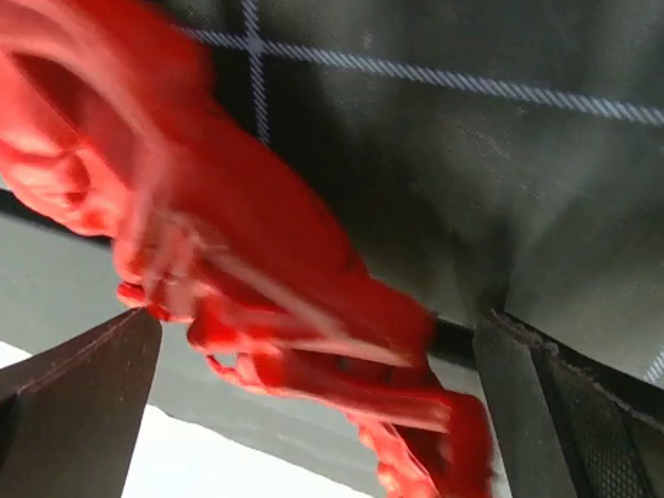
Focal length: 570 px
the point at column 333, row 123 camera depth ... 12.5 centimeters
the point at column 416, row 317 camera depth ... 12.4 centimeters
the point at column 638, row 265 camera depth ... 11.9 centimeters
the point at column 526, row 231 camera depth ... 12.4 centimeters
the point at column 388, row 297 camera depth ... 12.3 centimeters
